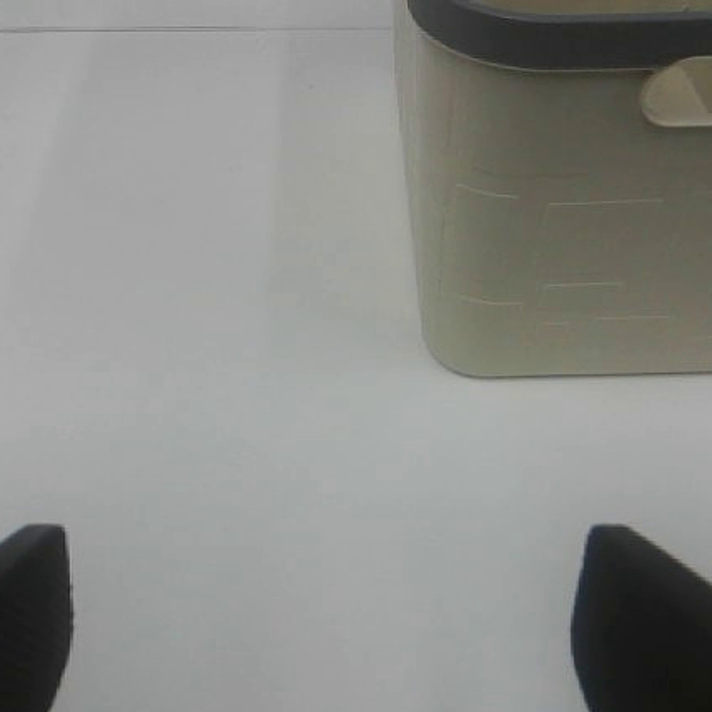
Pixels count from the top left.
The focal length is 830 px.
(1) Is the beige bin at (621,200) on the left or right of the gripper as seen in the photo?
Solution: Right
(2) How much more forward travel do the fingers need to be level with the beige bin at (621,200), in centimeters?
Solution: 20.6 cm
